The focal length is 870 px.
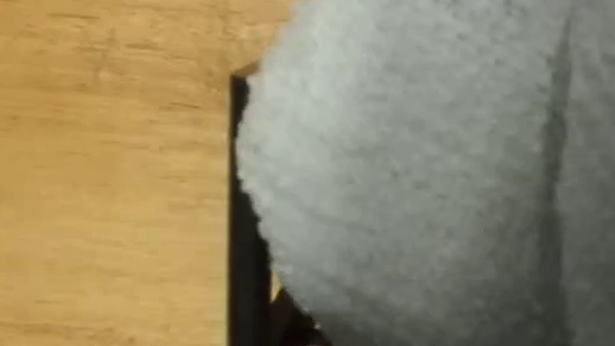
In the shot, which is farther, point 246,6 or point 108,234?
point 108,234

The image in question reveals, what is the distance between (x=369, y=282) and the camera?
0.458 ft

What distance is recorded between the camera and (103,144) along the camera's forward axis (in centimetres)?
29.5

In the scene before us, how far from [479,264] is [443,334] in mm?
13

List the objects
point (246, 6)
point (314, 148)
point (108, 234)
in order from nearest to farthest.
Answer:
point (314, 148)
point (246, 6)
point (108, 234)

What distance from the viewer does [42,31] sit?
11.43 inches

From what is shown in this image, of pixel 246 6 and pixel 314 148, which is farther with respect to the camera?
pixel 246 6

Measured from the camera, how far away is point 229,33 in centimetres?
28.2

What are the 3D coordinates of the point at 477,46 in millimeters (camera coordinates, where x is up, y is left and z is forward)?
(18, -25, 128)

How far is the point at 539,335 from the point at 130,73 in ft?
0.62

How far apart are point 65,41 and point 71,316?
90mm

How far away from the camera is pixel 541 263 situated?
0.13m

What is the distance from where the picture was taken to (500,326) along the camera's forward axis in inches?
5.26

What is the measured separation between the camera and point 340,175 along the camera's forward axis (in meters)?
0.14

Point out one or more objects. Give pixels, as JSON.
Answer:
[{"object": "black box", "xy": [246, 294]}]

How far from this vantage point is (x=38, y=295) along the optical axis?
0.31 meters

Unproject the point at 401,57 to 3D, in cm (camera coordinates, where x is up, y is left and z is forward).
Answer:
(1.7, -1.4, 13.2)
